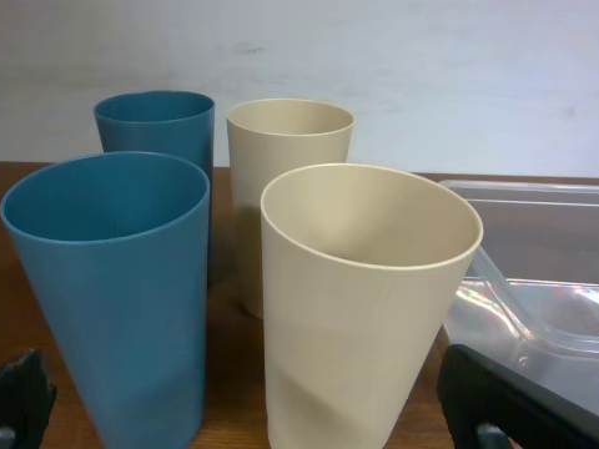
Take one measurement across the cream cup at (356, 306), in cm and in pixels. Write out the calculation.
Actual size ≈ 7.1 cm
Edges: (263, 306), (448, 306)
Size in pixels = 448 - 263 = 185 px
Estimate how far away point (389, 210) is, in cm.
20.6
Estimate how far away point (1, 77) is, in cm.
60.3
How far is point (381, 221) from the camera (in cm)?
21.1
